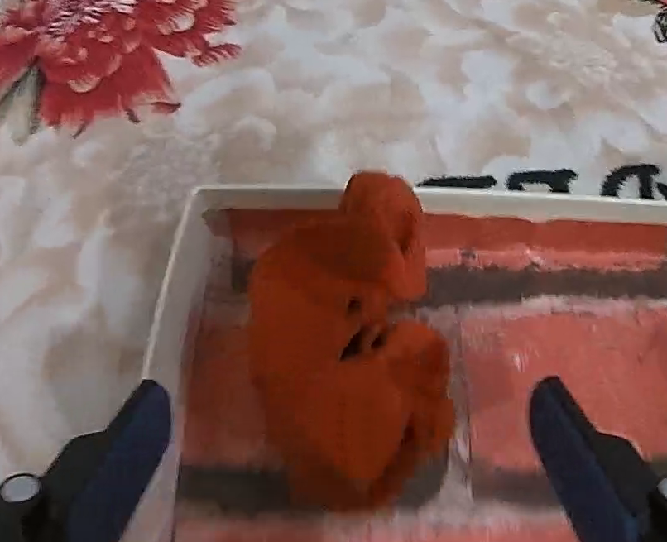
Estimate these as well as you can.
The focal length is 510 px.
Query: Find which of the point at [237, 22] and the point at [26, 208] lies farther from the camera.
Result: The point at [237, 22]
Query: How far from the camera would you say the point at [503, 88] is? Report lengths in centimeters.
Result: 25.8 cm
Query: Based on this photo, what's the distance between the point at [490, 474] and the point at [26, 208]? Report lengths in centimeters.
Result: 24.2 cm
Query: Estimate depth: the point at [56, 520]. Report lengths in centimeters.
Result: 6.7 cm
